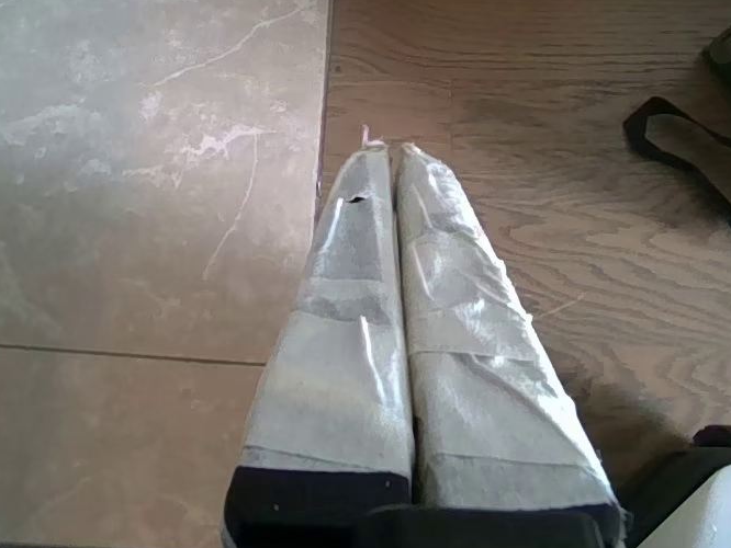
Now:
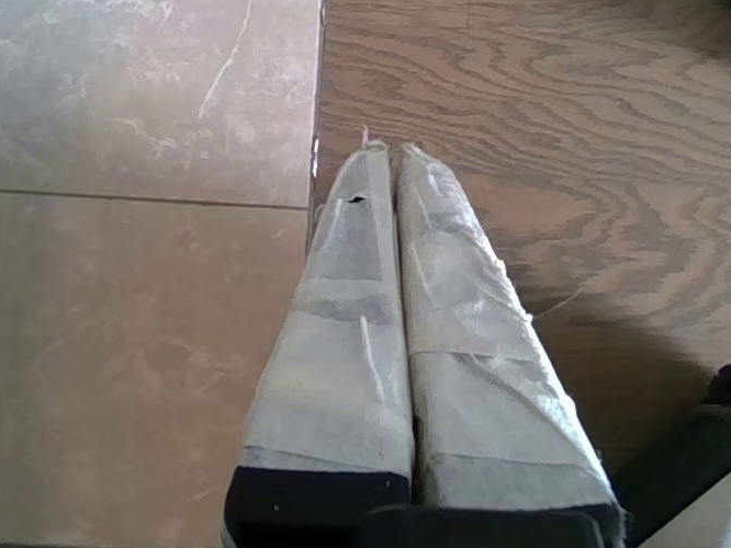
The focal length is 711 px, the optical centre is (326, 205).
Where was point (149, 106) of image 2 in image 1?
[157, 268]
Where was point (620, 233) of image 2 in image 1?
[600, 392]
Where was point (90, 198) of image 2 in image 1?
[97, 355]
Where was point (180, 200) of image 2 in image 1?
[183, 357]
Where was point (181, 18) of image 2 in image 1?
[190, 187]
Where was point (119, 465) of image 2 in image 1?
out of view
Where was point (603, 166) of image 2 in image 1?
[579, 327]
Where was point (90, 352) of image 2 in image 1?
[88, 509]
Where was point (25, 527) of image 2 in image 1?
out of view
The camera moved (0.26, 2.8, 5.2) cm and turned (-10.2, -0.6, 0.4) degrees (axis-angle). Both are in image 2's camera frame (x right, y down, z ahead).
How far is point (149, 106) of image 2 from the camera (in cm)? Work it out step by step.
In image 1: (157, 268)
Lens distortion: small
Without the rotation = (157, 268) rotated by (10.2, 0.6, -0.4) degrees = (165, 142)
Shift in y = 142 - 106 = 36 px
Pixels from centre = 142 - 205 = -63 px
Depth = (focal length × move down - pixels from centre × move ahead) / shift = (711 × 2.8 - (-63) × 5.2) / 36 = (1990.8 - (-327.6)) / 36 = 2318.4 / 36 = 64.4 cm
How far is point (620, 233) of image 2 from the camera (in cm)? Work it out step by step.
In image 1: (600, 392)
Lens distortion: small
Without the rotation = (600, 392) rotated by (10.2, 0.6, -0.4) degrees = (601, 260)
Shift in y = 260 - 233 = 27 px
Pixels from centre = 260 - 205 = 55 px
Depth = (focal length × move down - pixels from centre × move ahead) / shift = (711 × 2.8 - 55 × 5.2) / 27 = (1990.8 - 286) / 27 = 1704.8 / 27 = 63.1 cm
